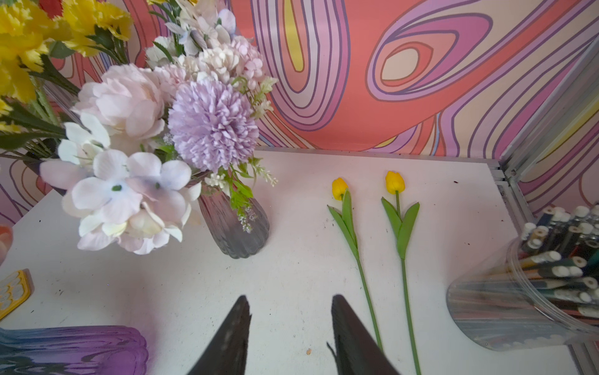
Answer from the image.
Would the test x > width / 2 evaluate to true for the green stem seen at 408,314?
Yes.
To make the grey vase seen at 240,244 bump the laid yellow tulip seen at 340,186 by a sideways shove, should the shove go rightward or leftward, as the camera sees it?
Rightward.
Starting at the pencil cup seen at 500,310 and applying the offset to the green stem seen at 408,314 twice, on which side of the green stem seen at 408,314 do you land, right or left?
Left.
Suppose the pencil cup seen at 500,310 was accidentally set down in the grey vase seen at 240,244's spot. To return it, should it go left or right in this view?
Right.
